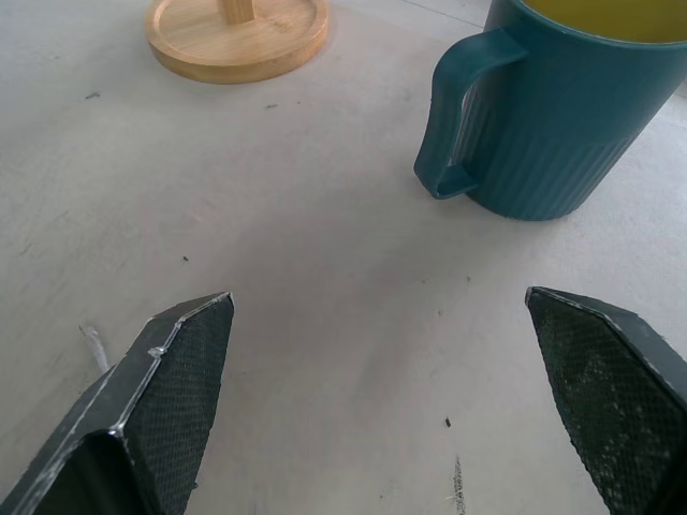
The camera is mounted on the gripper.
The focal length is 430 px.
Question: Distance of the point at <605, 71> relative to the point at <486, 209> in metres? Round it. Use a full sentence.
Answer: The segment joining the point at <486, 209> and the point at <605, 71> has a length of 0.08 m.

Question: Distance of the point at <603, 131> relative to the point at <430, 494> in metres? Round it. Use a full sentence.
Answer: The segment joining the point at <430, 494> and the point at <603, 131> has a length of 0.14 m.

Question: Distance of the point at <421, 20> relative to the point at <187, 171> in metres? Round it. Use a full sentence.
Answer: The segment joining the point at <187, 171> and the point at <421, 20> has a length of 0.20 m.

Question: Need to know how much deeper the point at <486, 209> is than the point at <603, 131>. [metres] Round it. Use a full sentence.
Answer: From the viewpoint, the point at <486, 209> is farther than the point at <603, 131> by approximately 0.06 m.

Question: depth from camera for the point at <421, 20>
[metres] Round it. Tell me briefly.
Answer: The point at <421, 20> is at a depth of 0.30 m.

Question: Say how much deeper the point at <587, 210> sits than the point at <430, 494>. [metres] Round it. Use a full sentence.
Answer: From the viewpoint, the point at <587, 210> is farther than the point at <430, 494> by approximately 0.06 m.

